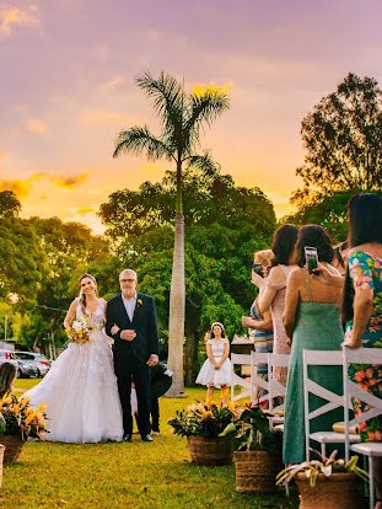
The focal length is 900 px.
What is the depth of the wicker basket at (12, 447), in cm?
1003.1
